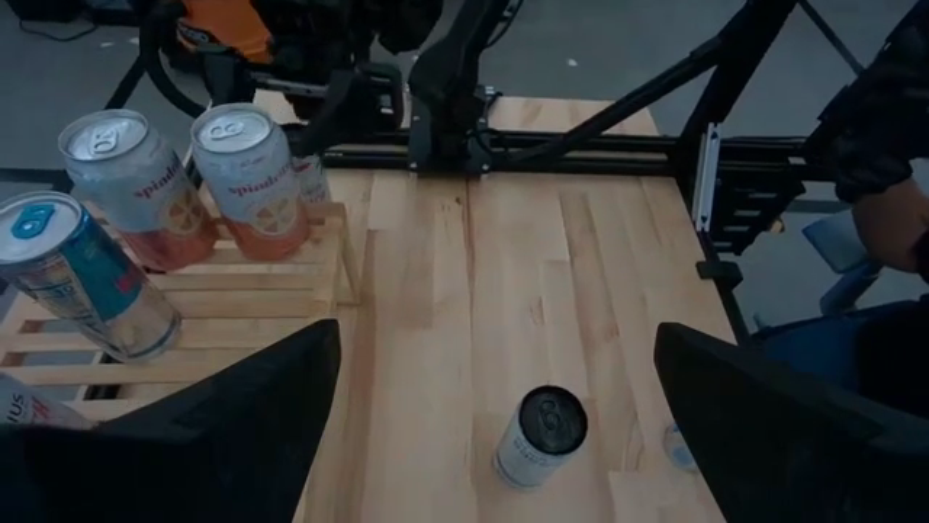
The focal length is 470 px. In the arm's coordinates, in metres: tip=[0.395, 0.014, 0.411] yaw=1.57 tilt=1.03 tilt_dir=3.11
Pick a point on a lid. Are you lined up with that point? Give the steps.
Lid: at (39, 215)
Where the gripper would land if lowered straight down: below the image
Error right in the image ≈ -0.244 m
Error up in the image ≈ 0.130 m
Image right, in the arm's axes = (cos(yaw), sin(yaw)) = (cos(1.57), sin(1.57)) = (0.001, 1.000)
Image up, in the arm's axes = (-sin(yaw), cos(yaw)) = (-1.000, 0.001)
Move = error right × image right + error up × image up = -0.244 × (0.001, 1.000) + 0.130 × (-1.000, 0.001) = (-0.130, -0.244) m
Goal = tip + move = (0.395, 0.014) + (-0.130, -0.244) = (0.265, -0.230) m
Distance to move = √((-0.130)² + (-0.244)²) = 0.276 m
Lined up (within 0.02 m)? 0.276 ≥ 0.02, so no
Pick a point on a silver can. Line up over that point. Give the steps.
Silver can: at (546, 430)
Where the gripper would land if lowered straight down: below the image
Error right in the image ≈ 0.060 m
Error up in the image ≈ 0.074 m
Image right, in the arm's axes = (cos(yaw), sin(yaw)) = (cos(1.57), sin(1.57)) = (0.001, 1.000)
Image up, in the arm's axes = (-sin(yaw), cos(yaw)) = (-1.000, 0.001)
Move = error right × image right + error up × image up = 0.060 × (0.001, 1.000) + 0.074 × (-1.000, 0.001) = (-0.074, 0.060) m
Goal = tip + move = (0.395, 0.014) + (-0.074, 0.060) = (0.321, 0.074) m
Distance to move = √((-0.074)² + 0.060²) = 0.095 m
Lined up to begin with (within 0.02 m)? 0.095 ≥ 0.02, so no
